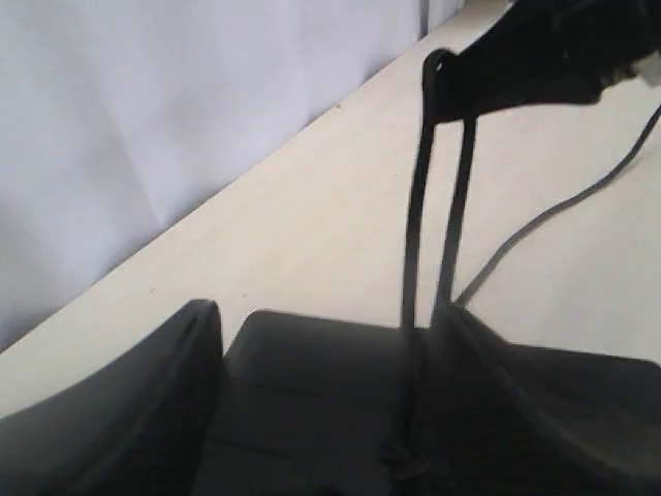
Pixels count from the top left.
[INFO] the point at <34, 346> depth estimate (millimeters): 442
[INFO] estimated depth of the point at <308, 245> (millimeters): 495
[INFO] 3D dist the point at <34, 346> to the point at <74, 346> (millimeters): 38
[INFO] the point at <74, 346> camera range (millimeters): 437
